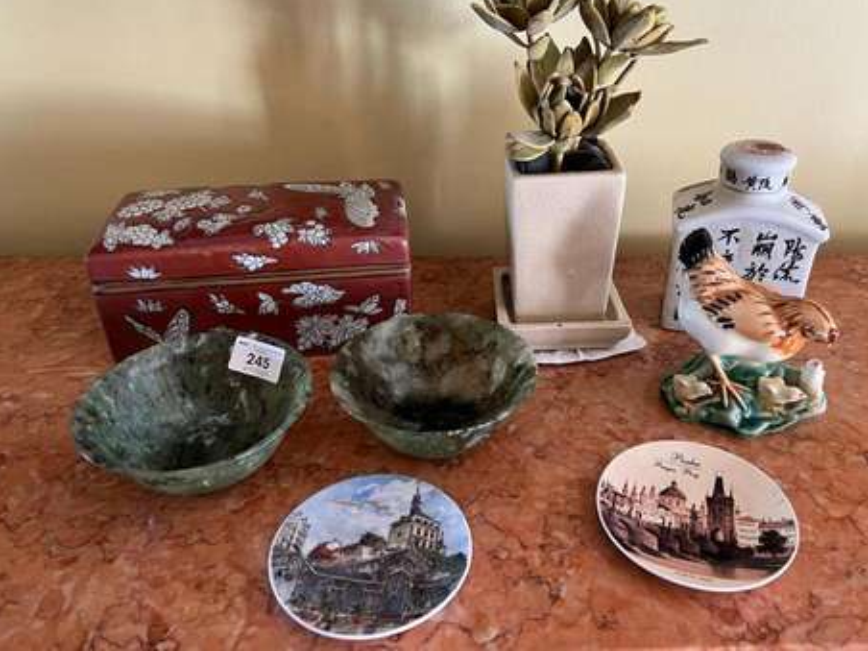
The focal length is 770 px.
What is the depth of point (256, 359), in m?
0.64
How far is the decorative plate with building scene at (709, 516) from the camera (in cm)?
55.8
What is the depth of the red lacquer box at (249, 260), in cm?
68.0
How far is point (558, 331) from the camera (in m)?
0.72
